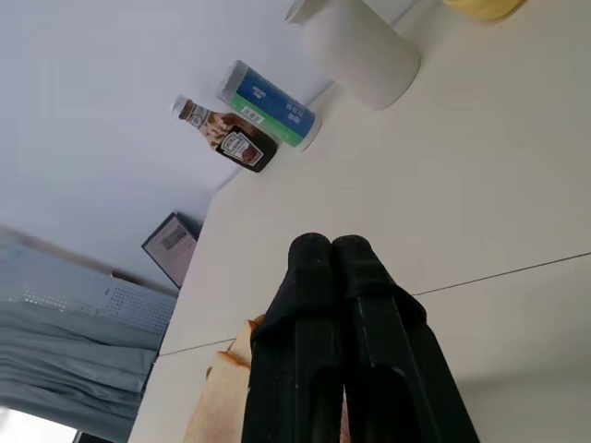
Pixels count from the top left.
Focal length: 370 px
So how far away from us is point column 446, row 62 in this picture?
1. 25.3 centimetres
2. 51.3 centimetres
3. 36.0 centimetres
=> 3. 36.0 centimetres
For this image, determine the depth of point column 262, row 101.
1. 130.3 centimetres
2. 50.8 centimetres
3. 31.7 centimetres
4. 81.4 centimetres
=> 2. 50.8 centimetres
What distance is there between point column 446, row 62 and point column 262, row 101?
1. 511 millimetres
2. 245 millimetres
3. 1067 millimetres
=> 2. 245 millimetres
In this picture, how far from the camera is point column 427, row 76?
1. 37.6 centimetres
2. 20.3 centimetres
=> 1. 37.6 centimetres
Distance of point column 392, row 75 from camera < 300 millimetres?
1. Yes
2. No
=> 2. No
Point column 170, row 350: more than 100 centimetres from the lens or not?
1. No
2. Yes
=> 1. No
